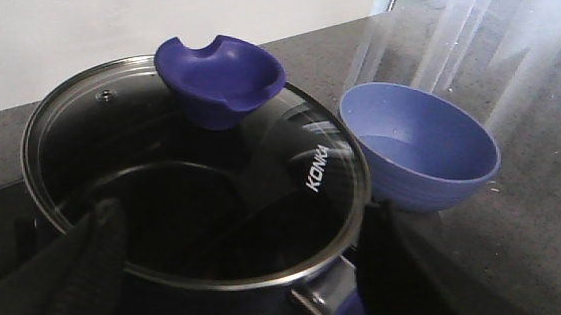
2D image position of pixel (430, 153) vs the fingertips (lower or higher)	Higher.
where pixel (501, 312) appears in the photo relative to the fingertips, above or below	Below.
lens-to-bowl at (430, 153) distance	50.9 centimeters.
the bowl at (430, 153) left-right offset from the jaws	Right 19.3 centimeters.
